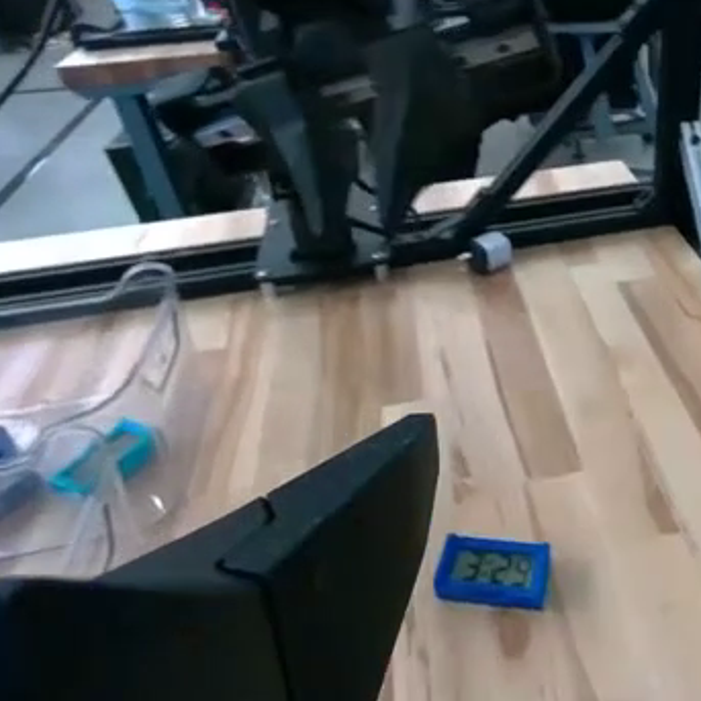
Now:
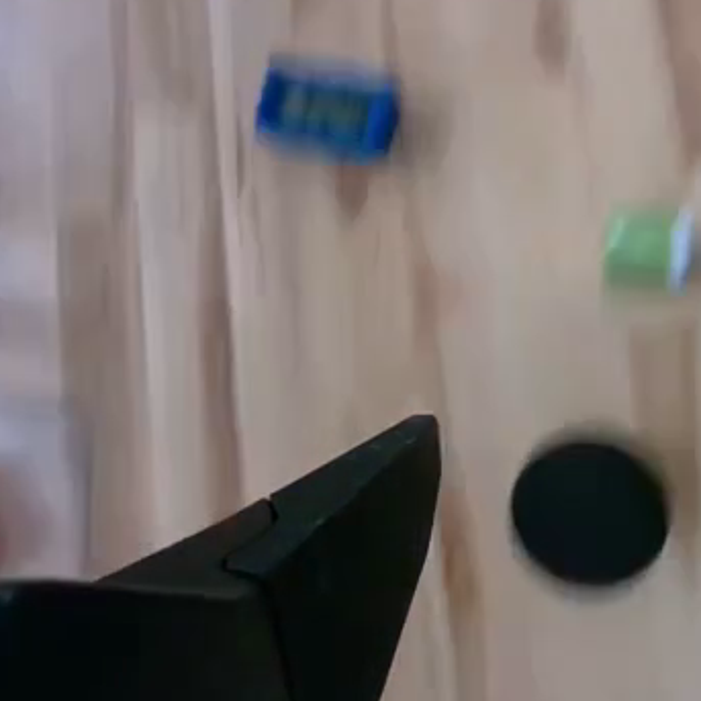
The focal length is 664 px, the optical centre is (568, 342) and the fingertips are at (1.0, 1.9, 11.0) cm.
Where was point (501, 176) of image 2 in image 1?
[643, 615]
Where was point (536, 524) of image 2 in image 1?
out of view
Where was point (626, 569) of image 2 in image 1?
out of view
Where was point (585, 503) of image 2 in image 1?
out of view
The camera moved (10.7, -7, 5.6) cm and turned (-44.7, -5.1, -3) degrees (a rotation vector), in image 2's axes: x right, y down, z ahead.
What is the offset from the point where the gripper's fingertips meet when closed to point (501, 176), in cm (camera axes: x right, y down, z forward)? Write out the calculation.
Same point in image 1: (643, 615)
Lens distortion: small
With the camera's turn undone = (643, 615) rotated by (44.7, 5.1, 3) degrees = (706, 74)
Shift in x = 706 - 501 = 205 px
Pixels from centre = 706 - 568 = 138 px
Depth = (focal length × move right - pixels from centre × move ahead) / shift = (664 × 10.7 - 138 × 5.6) / 205 = (7104.8 - 772.8) / 205 = 6332 / 205 = 30.9 cm
Right of the camera = (x - centre x) × depth / focal length = (501 - 568) × 30.9 / 664 = -3.1 cm
Down from the camera = (y - centre y) × depth / focal length = (176 - 342) × 30.9 / 664 = -7.7 cm
Offset = (right, down, depth) - fingertips = (-3.1, -7.7, 30.9) - (1.0, 1.9, 11.0) = (-4.1, -9.6, 19.9) cm
Between the fingers? no
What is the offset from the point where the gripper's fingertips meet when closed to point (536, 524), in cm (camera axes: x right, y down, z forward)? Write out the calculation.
Same point in image 1: out of view, so can't triangulate
Depth by eye ≈ 19.0 cm
Right of the camera = (x - centre x) × depth / focal length = (536 - 568) × 19.0 / 664 = -0.9 cm
Down from the camera = (y - centre y) × depth / focal length = (524 - 342) × 19.0 / 664 = 5.2 cm
Offset = (right, down, depth) - fingertips = (-0.9, 5.2, 19.0) - (1.0, 1.9, 11.0) = (-1.9, 3.3, 8.0) cm
Between the fingers? no
